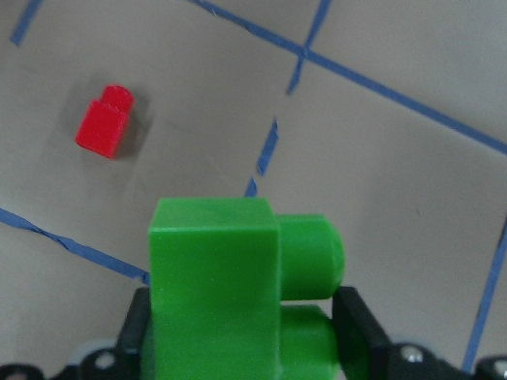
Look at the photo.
Input: which one is more distant the green block near 221,280 or the red block near 105,123
Output: The red block.
Input: What gripper opening do I need for the red block near 105,123 (cm)?
Output: 3.3 centimetres.
Input: What's the span of the red block near 105,123 along its longest direction (cm)?
Output: 5.9 centimetres.
